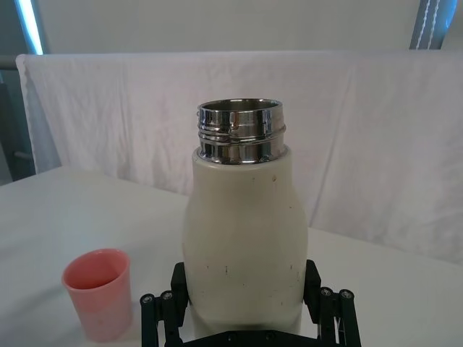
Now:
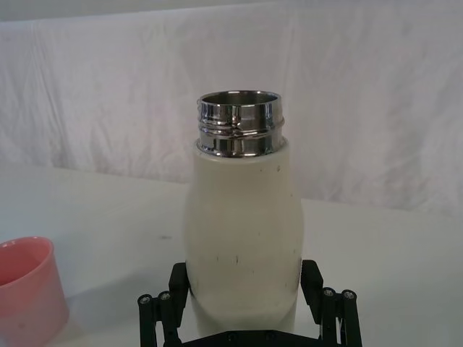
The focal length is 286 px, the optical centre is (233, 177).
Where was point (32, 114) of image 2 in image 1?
[107, 130]
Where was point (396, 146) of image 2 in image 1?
[448, 196]
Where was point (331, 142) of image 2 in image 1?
[379, 185]
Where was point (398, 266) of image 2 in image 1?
[439, 322]
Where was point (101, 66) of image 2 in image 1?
[171, 96]
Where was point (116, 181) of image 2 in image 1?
[172, 199]
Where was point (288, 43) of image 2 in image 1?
[344, 89]
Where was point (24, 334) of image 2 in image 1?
[101, 329]
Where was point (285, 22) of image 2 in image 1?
[343, 70]
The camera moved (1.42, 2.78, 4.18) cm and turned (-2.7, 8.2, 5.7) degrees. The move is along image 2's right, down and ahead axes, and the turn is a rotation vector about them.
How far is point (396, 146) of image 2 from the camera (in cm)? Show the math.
Same point in image 1: (448, 196)
Lens distortion: small
With the camera's turn undone = (448, 196) rotated by (2.7, -8.2, -5.7) degrees = (390, 164)
Shift in y = 164 − 146 = 18 px
Pixels from centre = 164 − 177 = -13 px
Depth = (focal length × move down − pixels from centre × move ahead) / shift = (286 × 2.78 − (-13) × 4.18) / 18 = (795.08 − (-54.34)) / 18 = 849.42 / 18 = 47.2 cm
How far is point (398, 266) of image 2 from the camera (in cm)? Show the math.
Same point in image 1: (439, 322)
Lens distortion: small
With the camera's turn undone = (439, 322) rotated by (2.7, -8.2, -5.7) degrees = (390, 277)
Shift in y = 277 − 266 = 11 px
Pixels from centre = 277 − 177 = 100 px
Depth = (focal length × move down − pixels from centre × move ahead) / shift = (286 × 2.78 − 100 × 4.18) / 11 = (795.08 − 418) / 11 = 377.08 / 11 = 34.3 cm
